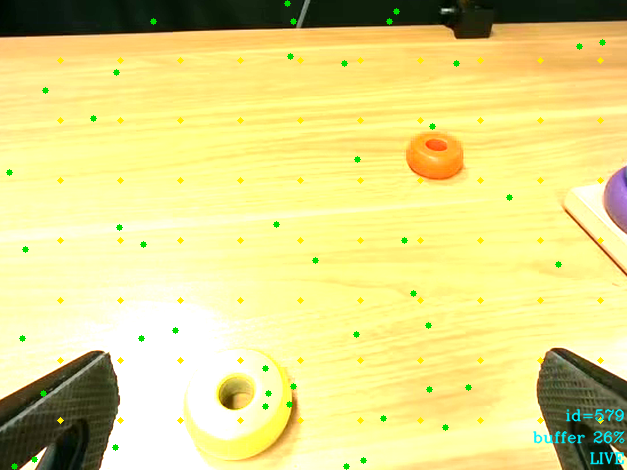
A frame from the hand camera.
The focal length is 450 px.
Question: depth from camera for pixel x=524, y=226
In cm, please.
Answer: Judging by eye, pixel x=524, y=226 is 30.6 centimeters from the camera.

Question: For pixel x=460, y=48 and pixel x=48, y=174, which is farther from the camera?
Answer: Looking at pixel x=460, y=48 and pixel x=48, y=174, the one further back is pixel x=460, y=48.

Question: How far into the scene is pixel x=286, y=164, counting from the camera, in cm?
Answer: Pixel x=286, y=164 lies at roughly 35.4 centimeters from the camera.

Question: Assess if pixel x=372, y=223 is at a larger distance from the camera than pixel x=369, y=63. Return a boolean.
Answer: False

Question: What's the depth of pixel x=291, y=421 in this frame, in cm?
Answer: Seen from the camera, pixel x=291, y=421 lies at a depth of 21.0 centimeters.

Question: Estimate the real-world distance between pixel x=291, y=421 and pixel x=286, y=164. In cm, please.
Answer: Taking depth into account, pixel x=291, y=421 and pixel x=286, y=164 are 20.2 centimeters apart.

